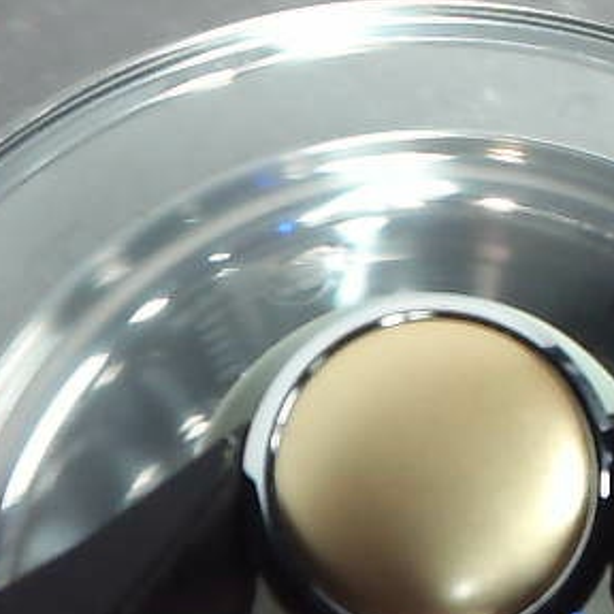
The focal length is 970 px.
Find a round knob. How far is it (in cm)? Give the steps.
Pixel: (438, 455)
Opposite edges: (273, 477), (595, 477)
Size in pixels = 595 − 273 = 322 px
True size ≈ 3.6 cm
Depth = focal length × true size ÷ size in pixels = 970 × 3.6 ÷ 322 = 10.8 cm
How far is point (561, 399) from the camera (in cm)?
11.2
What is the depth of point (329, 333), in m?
0.116
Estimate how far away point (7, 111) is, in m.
0.457
